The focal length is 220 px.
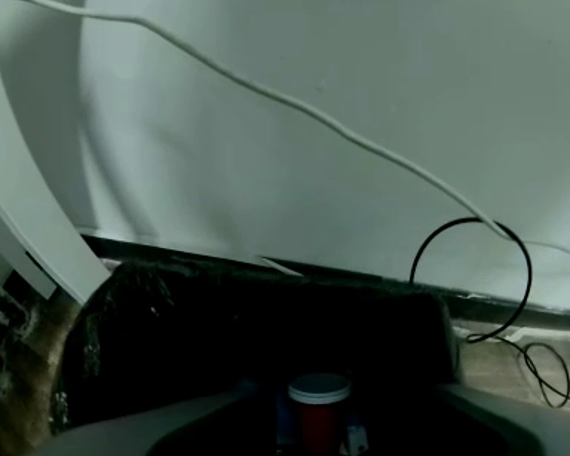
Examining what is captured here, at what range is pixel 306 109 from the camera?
0.237 meters

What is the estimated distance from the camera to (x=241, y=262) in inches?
16.97

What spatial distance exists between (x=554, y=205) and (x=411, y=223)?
21.4 cm

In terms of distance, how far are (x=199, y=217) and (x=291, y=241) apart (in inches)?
6.39

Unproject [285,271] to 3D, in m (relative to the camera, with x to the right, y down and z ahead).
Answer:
(0.000, 0.075, 0.396)

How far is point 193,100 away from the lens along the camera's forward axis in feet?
0.871

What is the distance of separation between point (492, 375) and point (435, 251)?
329mm

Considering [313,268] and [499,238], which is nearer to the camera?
[499,238]

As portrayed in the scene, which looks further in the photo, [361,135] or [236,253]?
[236,253]

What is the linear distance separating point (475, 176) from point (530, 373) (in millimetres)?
500

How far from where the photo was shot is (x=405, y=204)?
265 mm

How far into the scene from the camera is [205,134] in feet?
0.962

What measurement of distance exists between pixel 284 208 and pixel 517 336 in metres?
0.619

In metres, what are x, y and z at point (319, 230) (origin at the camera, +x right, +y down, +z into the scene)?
(0.051, 0.004, 0.336)

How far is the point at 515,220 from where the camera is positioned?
0.208 metres

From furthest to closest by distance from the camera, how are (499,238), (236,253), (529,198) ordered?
(236,253), (499,238), (529,198)

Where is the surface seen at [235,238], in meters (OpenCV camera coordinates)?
(-0.086, 0.017, 0.400)

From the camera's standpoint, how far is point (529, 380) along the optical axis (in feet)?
0.723

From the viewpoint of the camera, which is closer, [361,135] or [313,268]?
[361,135]

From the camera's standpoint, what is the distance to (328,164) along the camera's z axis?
269mm

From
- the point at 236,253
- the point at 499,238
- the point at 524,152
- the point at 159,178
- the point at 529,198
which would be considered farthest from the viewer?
the point at 236,253

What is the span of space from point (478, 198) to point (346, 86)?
207 millimetres

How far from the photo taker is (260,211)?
0.348 metres
